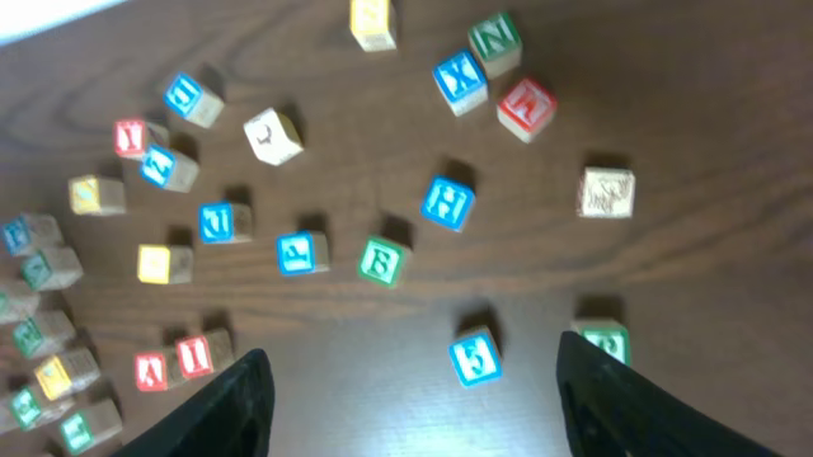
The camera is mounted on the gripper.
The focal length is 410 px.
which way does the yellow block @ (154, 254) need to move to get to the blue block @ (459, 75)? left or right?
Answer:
right
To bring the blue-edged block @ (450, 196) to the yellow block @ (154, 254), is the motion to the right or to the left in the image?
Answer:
left
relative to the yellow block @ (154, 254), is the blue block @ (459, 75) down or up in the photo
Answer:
up
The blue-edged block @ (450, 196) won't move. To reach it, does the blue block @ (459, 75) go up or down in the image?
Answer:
down
